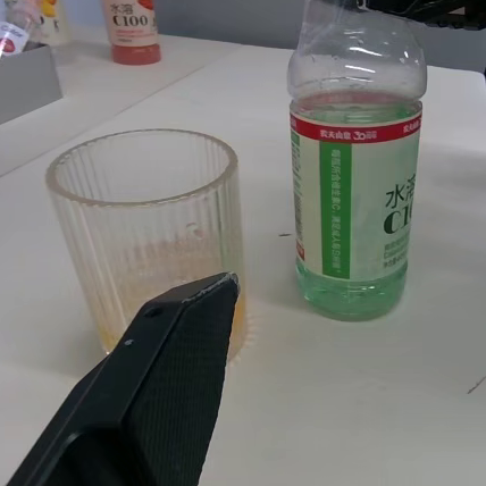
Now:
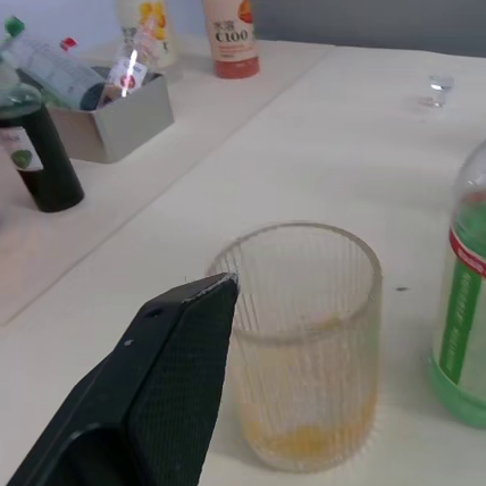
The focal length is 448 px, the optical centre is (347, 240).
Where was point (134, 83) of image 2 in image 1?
[13, 48]
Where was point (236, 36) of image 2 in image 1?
[135, 21]
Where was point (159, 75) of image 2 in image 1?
[44, 45]
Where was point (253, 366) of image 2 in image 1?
[98, 242]
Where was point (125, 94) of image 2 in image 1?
[0, 57]
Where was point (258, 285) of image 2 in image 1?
[117, 188]
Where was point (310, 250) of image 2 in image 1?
[174, 158]
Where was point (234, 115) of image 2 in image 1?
[129, 94]
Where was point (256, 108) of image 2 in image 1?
[153, 89]
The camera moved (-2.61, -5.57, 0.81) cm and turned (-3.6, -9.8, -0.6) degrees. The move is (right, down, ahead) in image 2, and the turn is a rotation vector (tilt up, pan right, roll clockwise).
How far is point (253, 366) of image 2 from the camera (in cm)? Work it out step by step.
Same point in image 1: (98, 242)
Lens distortion: small
Without the rotation = (98, 242) rotated by (3.6, 9.8, 0.6) degrees = (190, 213)
Disparity in y = 213 - 366 = -153 px
Pixels from centre = 213 - 240 = -27 px
Depth = (focal length · move down - pixels from centre · move ahead) / disparity = (448 · (-5.57) - (-27) · 0.81) / (-153) = (-2495.36 - (-21.87)) / (-153) = -2473.49 / (-153) = 16.2 cm
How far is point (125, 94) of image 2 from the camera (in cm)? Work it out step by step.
Same point in image 1: (0, 57)
Lens distortion: too large to triangulate
Estimated depth ≈ 44.0 cm
